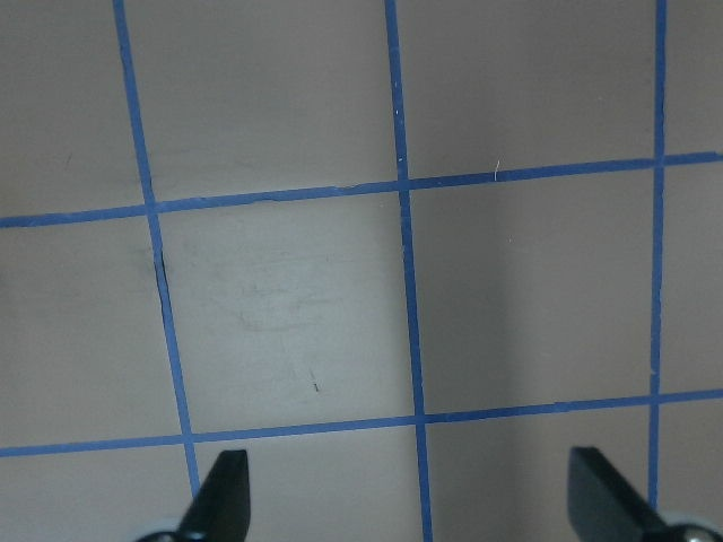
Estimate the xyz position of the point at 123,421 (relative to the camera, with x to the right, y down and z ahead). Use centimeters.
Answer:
(-24.9, 15.6, 53.6)

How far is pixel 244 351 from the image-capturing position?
52.3 centimetres

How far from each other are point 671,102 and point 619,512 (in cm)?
47.6

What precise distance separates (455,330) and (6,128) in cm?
46.6

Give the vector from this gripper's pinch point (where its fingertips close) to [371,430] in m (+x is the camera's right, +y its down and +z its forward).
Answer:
(-0.007, 0.107, 0.378)

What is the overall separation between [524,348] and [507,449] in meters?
0.111

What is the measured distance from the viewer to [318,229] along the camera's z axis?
0.501m

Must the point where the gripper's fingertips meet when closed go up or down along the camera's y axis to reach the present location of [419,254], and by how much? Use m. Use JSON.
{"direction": "up", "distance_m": 0.073}

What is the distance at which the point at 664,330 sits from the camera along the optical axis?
520 millimetres

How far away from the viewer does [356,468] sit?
21.51 inches

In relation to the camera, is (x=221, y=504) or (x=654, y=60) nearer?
(x=221, y=504)

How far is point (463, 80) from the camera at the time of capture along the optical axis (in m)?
0.476

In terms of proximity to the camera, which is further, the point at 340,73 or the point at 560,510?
the point at 560,510

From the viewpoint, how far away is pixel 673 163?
0.490 meters

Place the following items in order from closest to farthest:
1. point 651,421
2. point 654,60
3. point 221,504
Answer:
point 221,504 → point 654,60 → point 651,421

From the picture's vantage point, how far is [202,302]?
0.513 meters

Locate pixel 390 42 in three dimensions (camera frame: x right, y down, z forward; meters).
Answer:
(0.021, -0.205, 0.470)

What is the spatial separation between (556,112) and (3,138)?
513 millimetres

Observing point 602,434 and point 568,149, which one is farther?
point 602,434

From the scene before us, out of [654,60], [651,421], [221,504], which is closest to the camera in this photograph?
[221,504]

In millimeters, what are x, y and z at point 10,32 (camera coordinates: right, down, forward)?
(-320, -214, 467)

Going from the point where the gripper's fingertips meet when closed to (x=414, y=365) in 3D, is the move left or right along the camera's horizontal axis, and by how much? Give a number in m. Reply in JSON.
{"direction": "right", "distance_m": 0.036}

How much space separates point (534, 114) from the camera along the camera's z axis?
482mm

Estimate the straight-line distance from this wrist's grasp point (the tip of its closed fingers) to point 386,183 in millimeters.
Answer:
361

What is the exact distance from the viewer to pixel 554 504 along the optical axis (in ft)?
1.817

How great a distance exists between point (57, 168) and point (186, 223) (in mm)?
129

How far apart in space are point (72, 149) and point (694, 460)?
0.694m
